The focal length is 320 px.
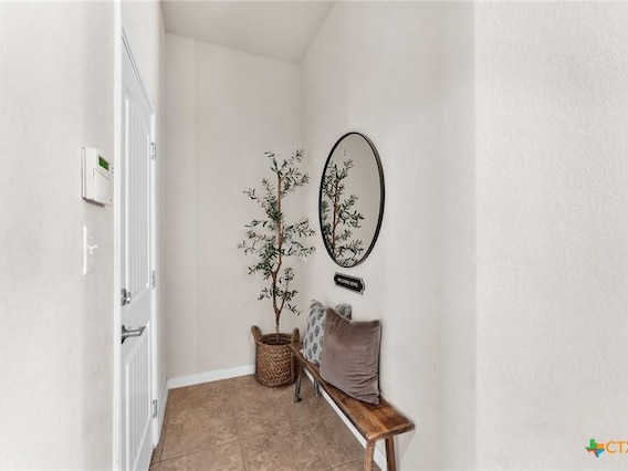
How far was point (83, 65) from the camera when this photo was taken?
33.2 inches

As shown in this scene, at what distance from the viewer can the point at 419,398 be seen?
1521mm

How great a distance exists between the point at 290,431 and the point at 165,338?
4.21 ft

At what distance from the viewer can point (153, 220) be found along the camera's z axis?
2085 millimetres

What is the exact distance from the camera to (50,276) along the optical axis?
66 centimetres

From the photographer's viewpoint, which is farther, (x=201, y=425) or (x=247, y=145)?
(x=247, y=145)

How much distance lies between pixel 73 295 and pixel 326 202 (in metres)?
1.98

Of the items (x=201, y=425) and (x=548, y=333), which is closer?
(x=548, y=333)

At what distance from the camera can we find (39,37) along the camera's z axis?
628 mm

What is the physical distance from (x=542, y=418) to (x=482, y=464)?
286 millimetres

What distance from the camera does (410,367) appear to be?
159 cm

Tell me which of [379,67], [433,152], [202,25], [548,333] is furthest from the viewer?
[202,25]

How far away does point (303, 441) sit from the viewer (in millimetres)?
2057

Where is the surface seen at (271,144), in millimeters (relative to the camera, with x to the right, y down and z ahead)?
(-412, -893, 3161)

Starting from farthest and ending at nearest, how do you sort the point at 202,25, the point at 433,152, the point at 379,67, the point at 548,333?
the point at 202,25 → the point at 379,67 → the point at 433,152 → the point at 548,333

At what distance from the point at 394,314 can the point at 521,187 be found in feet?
2.99

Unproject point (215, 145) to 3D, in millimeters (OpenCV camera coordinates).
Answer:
(-898, -822, 2967)

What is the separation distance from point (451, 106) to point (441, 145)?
16cm

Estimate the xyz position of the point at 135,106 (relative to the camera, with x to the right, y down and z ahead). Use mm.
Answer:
(-878, -635, 1620)

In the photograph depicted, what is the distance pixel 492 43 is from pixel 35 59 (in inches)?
54.0

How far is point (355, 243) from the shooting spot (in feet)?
7.06

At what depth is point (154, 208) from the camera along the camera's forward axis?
2114 mm
